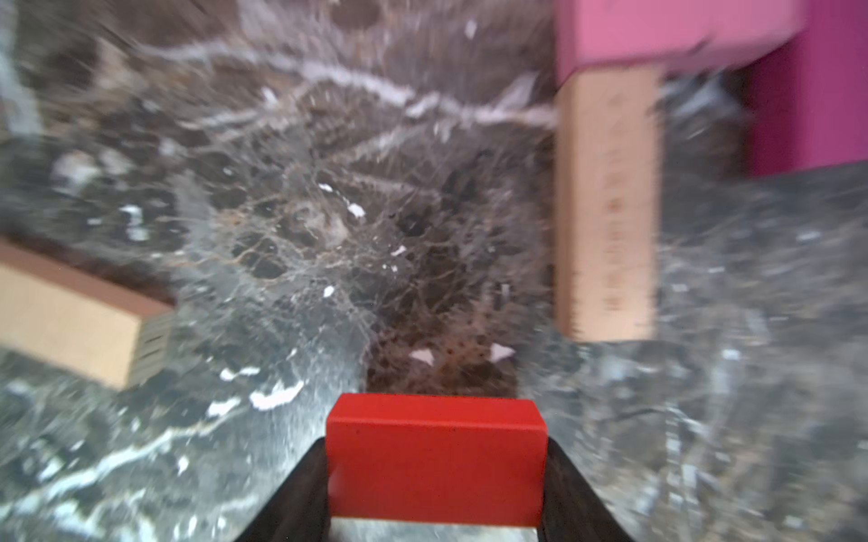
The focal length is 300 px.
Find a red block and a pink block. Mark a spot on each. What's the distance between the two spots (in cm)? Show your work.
Red block: pixel (432, 460), depth ~ 8.3 cm
Pink block: pixel (791, 130), depth ~ 8.9 cm
Gap across the image ~ 13.7 cm
Depth gap = 8.9 - 8.3 = 0.6 cm
Distance = sqrt(gap across the image**2 + depth gap**2) = sqrt(13.7**2 + 0.6**2) = 13.7 cm
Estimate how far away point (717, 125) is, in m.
0.101
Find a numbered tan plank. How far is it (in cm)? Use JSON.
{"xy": [607, 159], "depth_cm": 9.0}
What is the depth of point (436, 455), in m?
0.083
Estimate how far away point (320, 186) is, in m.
0.106
